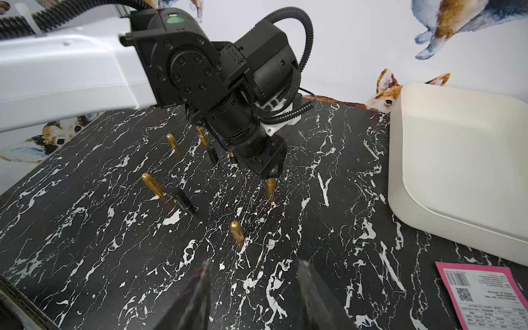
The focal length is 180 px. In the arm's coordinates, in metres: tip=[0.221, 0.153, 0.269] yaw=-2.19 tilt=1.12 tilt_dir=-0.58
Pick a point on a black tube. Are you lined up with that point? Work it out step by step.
Black tube: at (66, 11)
Going straight down, the gripper lands at: (270, 304)
Offset right in the image ≈ -0.144 m
Offset up in the image ≈ 0.159 m
Image right, in the arm's axes = (cos(yaw), sin(yaw)) = (cos(-2.19), sin(-2.19)) = (-0.580, -0.814)
Image up, in the arm's axes = (-sin(yaw), cos(yaw)) = (0.814, -0.580)
Move = offset right × image right + offset up × image up = -0.144 × (-0.580, -0.814) + 0.159 × (0.814, -0.580) = (0.213, 0.025) m
Target = tip + move = (0.221, 0.153) + (0.213, 0.025) = (0.434, 0.178) m
Distance to move = √(0.213² + 0.025²) = 0.214 m
Lined up (within 0.02 m)? 0.214 ≥ 0.02, so no
